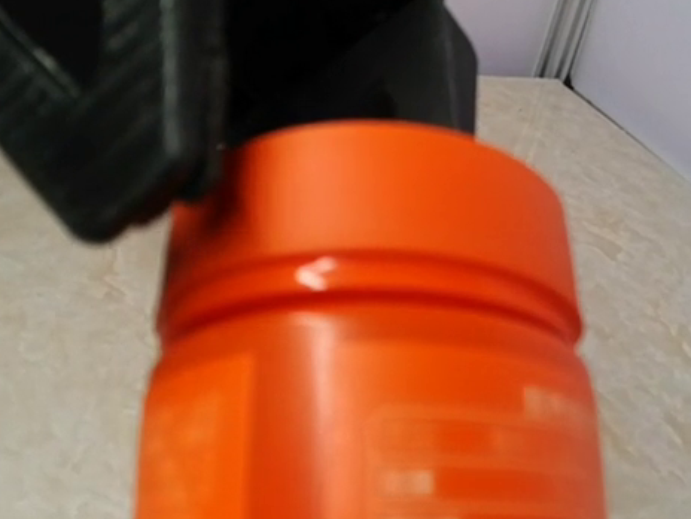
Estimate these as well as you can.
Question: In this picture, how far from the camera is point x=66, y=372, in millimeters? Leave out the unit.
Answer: 397

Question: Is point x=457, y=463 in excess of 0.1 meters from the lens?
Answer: No.

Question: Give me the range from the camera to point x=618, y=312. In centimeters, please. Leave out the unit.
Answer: 53.7

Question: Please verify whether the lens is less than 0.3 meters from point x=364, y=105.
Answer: Yes.

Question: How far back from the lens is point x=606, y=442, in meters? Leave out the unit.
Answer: 0.429

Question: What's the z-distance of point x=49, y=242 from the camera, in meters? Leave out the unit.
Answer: 0.485

